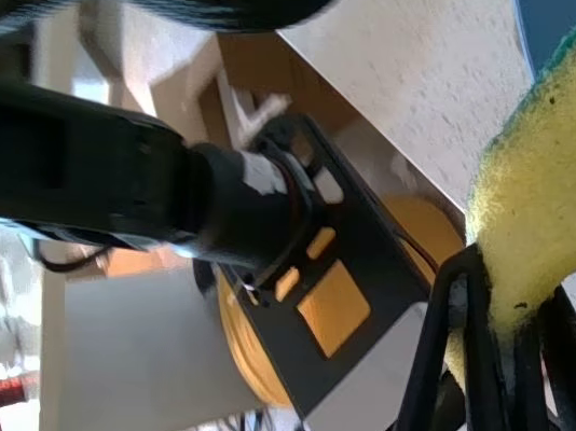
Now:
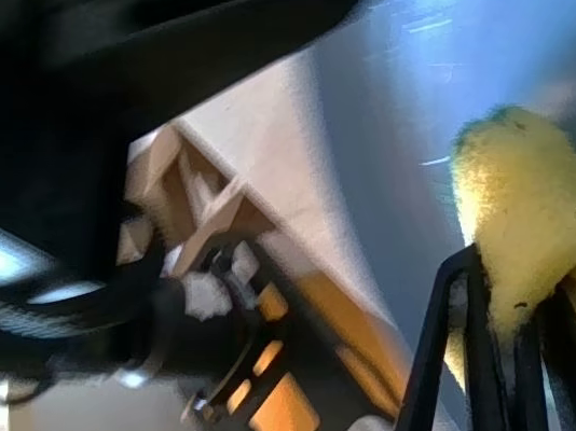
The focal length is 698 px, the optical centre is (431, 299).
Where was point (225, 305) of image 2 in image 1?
[282, 184]
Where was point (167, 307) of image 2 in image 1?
[225, 177]
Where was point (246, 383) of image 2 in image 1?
[293, 270]
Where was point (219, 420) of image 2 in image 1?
[267, 305]
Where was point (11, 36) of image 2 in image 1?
out of view
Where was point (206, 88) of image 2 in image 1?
out of view
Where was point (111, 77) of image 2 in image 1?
out of view
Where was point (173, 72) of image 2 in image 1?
out of view
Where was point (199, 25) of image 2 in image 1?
out of view
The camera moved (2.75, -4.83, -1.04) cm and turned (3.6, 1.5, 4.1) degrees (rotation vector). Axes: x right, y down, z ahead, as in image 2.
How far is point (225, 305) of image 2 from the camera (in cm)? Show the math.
Match in image 1: (282, 184)
Lens distortion: small
Corrected for the turn = (282, 184) rotated by (-3.6, -1.5, -4.1) degrees = (258, 240)
Shift in y = 240 − 305 = -65 px
Pixels from centre = 240 − 299 = -59 px
Depth = (focal length × move down − pixels from centre × move ahead) / shift = (698 × (-4.83) − (-59) × (-1.04)) / (-65) = (-3371.34 − 61.36) / (-65) = -3432.7 / (-65) = 52.8 cm
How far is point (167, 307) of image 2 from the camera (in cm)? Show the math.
Match in image 1: (225, 177)
Lens distortion: small
Corrected for the turn = (225, 177) rotated by (-3.6, -1.5, -4.1) degrees = (200, 237)
Shift in y = 237 − 307 = -70 px
Pixels from centre = 237 − 299 = -62 px
Depth = (focal length × move down − pixels from centre × move ahead) / shift = (698 × (-4.83) − (-62) × (-1.04)) / (-70) = (-3371.34 − 64.48) / (-70) = -3435.82 / (-70) = 49.1 cm
